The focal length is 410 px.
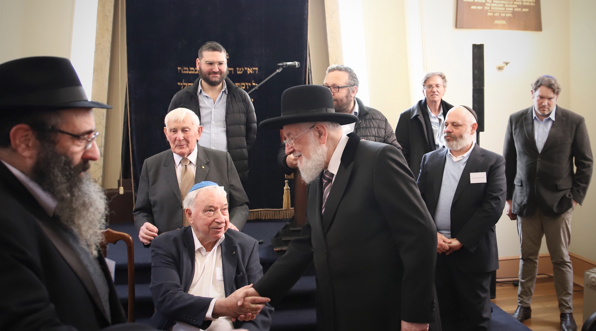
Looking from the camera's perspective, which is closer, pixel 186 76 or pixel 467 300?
pixel 467 300

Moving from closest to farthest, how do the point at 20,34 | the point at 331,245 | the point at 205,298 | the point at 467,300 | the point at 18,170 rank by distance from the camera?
the point at 18,170 → the point at 331,245 → the point at 205,298 → the point at 467,300 → the point at 20,34

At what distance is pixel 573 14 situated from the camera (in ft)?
15.4

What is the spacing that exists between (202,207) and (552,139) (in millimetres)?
3158

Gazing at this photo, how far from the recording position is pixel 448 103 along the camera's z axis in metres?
3.87

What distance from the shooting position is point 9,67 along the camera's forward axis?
41.0 inches

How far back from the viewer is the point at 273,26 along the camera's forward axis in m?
4.81

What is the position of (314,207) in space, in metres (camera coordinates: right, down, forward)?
(0.08, 0.20, 1.92)

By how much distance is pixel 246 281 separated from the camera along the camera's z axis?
7.64 feet

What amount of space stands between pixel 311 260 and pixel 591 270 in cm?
277

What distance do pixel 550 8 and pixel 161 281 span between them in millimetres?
5069

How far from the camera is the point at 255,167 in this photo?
16.3 ft

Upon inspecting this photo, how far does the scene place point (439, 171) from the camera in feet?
9.95

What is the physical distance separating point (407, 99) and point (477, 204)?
2.39 m

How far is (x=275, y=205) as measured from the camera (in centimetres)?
505

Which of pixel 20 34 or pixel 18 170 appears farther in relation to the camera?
pixel 20 34

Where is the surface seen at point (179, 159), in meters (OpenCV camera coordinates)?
(-0.80, -0.04, 2.77)

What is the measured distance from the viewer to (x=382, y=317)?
5.70ft

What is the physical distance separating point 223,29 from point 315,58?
4.02 feet

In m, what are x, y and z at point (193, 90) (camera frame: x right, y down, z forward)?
(-0.91, -0.65, 3.54)

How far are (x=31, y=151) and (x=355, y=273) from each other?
4.12 feet

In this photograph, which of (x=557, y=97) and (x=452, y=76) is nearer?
(x=557, y=97)

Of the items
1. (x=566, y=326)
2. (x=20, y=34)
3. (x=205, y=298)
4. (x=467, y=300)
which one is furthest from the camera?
(x=20, y=34)
